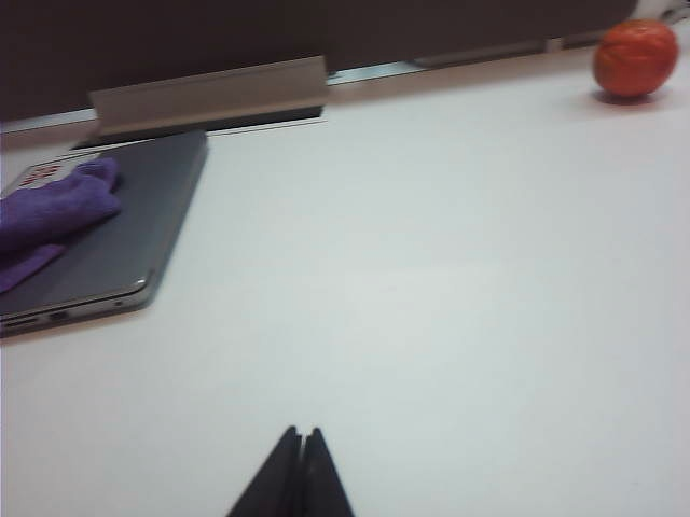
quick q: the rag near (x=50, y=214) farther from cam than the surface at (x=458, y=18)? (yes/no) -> no
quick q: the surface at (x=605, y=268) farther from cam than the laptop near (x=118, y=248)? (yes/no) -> no
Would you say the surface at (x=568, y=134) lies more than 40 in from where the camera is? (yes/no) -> no
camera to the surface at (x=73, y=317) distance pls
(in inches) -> 14.0 in
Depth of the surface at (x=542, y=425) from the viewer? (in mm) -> 232 mm
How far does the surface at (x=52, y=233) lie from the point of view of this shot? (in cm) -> 41.6 cm
